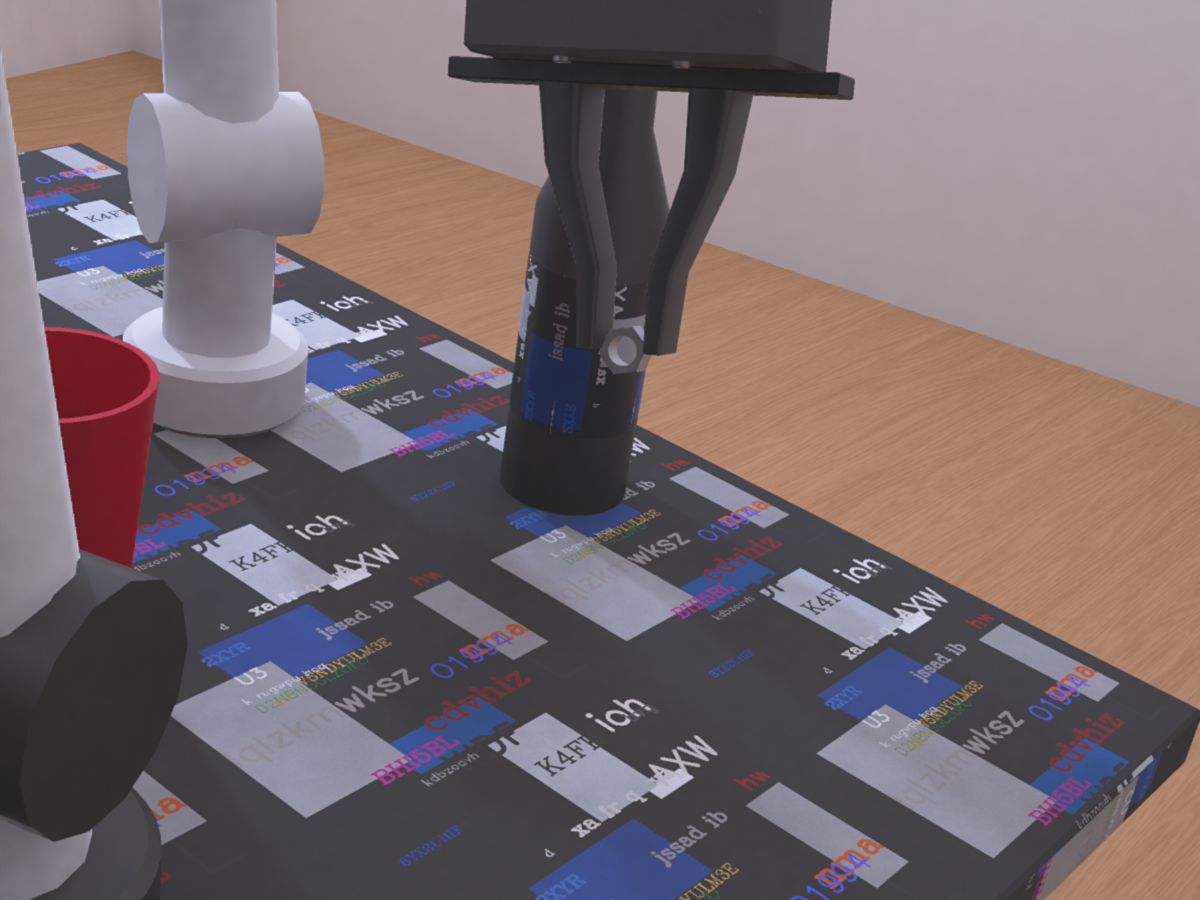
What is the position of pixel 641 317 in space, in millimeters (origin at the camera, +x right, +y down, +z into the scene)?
(18, -58, 779)

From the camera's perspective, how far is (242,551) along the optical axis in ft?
2.454

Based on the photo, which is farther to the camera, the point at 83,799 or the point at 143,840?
the point at 143,840

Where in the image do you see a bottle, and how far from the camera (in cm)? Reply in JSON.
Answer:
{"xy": [561, 380], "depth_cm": 78.3}

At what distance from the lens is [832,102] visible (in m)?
3.570

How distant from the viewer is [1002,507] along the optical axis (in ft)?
9.570

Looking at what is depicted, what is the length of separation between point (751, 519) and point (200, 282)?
10.92 inches

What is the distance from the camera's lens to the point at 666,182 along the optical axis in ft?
12.545

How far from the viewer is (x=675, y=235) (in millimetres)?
485

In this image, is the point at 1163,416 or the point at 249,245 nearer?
the point at 249,245

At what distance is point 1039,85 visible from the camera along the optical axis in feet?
10.988

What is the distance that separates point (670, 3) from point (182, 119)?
1.228 ft

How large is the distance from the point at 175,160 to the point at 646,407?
2310 millimetres

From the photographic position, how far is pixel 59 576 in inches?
18.23

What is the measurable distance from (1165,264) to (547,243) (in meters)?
2.813

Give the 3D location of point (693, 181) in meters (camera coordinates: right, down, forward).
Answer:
(0.025, -0.073, 0.480)

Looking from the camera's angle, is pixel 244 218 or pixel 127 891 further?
pixel 244 218

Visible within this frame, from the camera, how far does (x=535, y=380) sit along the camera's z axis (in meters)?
0.790
